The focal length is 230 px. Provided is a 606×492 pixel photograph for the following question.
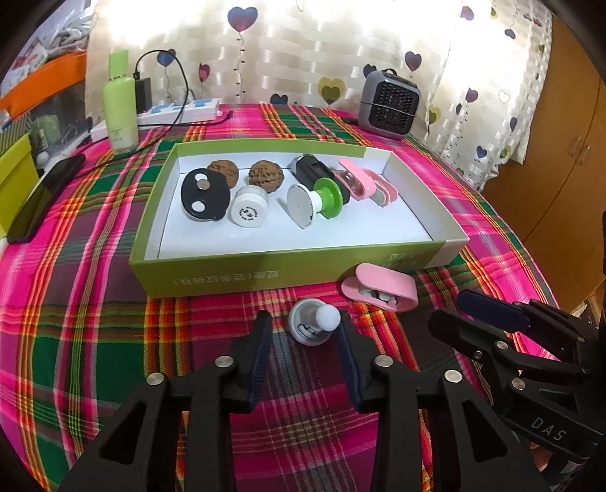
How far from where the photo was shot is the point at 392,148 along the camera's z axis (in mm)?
363

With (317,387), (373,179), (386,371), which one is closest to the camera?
(386,371)

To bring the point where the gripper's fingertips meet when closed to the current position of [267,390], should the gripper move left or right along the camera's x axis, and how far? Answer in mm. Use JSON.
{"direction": "left", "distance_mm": 18}

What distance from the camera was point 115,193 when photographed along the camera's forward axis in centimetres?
17.6

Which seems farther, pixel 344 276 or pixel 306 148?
pixel 306 148

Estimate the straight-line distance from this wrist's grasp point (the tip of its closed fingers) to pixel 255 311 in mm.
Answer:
27

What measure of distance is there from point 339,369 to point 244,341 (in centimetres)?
5.9

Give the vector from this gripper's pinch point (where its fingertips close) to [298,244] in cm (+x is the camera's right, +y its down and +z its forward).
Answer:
(-0.3, -4.4, 3.9)

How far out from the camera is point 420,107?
0.49m

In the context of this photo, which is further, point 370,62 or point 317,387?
point 370,62

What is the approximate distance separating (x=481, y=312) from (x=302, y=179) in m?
0.19

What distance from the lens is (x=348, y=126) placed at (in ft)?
1.32

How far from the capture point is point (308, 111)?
425 millimetres

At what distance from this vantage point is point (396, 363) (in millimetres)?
75

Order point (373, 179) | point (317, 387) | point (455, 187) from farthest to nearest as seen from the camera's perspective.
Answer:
point (455, 187) > point (373, 179) > point (317, 387)

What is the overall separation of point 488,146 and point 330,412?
0.98 meters

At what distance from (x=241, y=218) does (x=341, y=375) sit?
0.12 m

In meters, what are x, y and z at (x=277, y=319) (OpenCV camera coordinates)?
(-0.015, 0.036, 0.130)

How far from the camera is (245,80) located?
1.294ft

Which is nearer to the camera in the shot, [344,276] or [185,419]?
[185,419]

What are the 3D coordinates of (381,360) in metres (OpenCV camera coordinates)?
(0.029, 0.038, 0.076)

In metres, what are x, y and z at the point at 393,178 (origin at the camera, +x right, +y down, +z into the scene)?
(0.107, -0.093, 0.249)

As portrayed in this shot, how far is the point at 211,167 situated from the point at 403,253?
16.7 cm

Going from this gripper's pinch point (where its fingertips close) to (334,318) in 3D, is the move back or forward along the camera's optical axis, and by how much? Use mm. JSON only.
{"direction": "back", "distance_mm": 27}

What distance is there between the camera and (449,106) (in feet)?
1.65

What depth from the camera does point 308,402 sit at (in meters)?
0.10

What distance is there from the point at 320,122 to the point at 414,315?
0.38 metres
